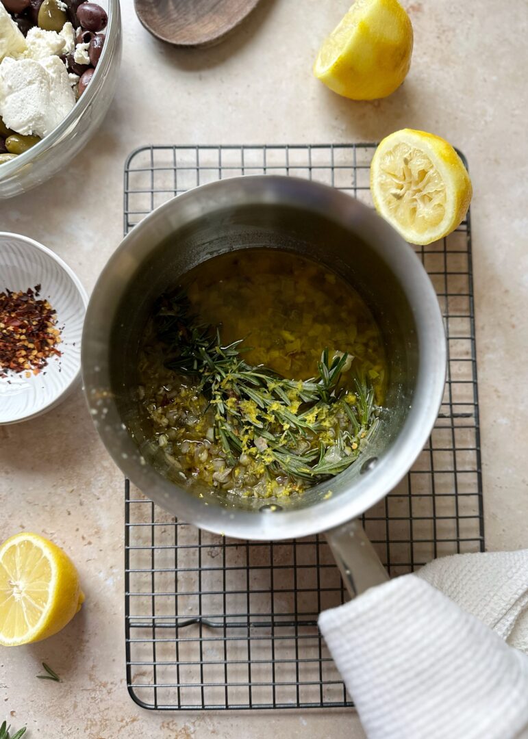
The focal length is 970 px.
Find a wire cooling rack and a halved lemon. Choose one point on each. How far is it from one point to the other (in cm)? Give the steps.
Wire cooling rack: pixel (284, 588), depth ≈ 55.6 cm
Halved lemon: pixel (419, 185), depth ≈ 53.0 cm
Offset across the image ≈ 23.8 cm
Depth offset = 55.6 − 53.0 = 2.6 cm
Distance = √(offset across the image² + depth offset²) = √(23.8² + 2.6²) = 23.9 cm
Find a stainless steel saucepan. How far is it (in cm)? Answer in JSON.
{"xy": [309, 237], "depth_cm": 50.4}
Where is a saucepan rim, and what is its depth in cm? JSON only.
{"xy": [416, 411], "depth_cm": 46.1}
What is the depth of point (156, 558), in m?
0.556
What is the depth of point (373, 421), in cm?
51.5
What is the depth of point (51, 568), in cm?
53.1
